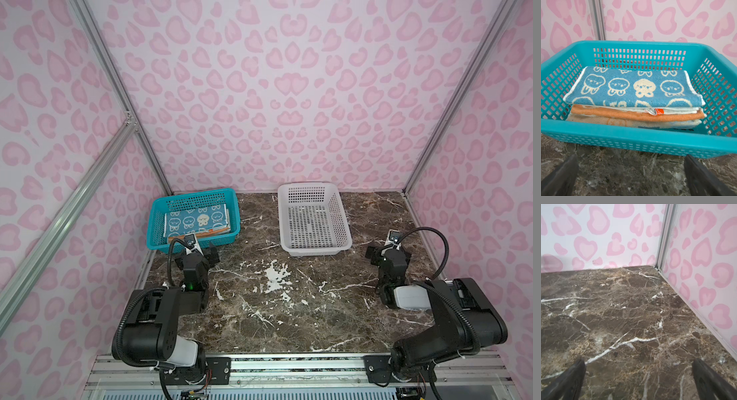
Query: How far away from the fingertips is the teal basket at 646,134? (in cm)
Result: 3.2 cm
